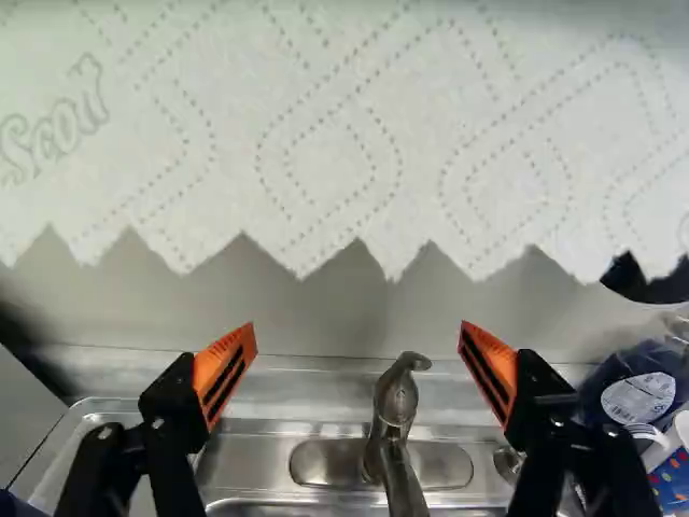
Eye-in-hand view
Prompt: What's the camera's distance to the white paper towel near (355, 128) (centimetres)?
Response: Somewhere near 5.5 centimetres.

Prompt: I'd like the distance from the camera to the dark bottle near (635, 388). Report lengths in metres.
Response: I'd say 0.321 metres.

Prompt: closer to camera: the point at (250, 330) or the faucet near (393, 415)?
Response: The point at (250, 330) sits closer.

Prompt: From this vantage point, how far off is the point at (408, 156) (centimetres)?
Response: The depth is 5.6 centimetres.

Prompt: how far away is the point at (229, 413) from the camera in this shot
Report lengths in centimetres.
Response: 42.0 centimetres.

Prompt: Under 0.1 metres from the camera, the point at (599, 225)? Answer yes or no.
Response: yes

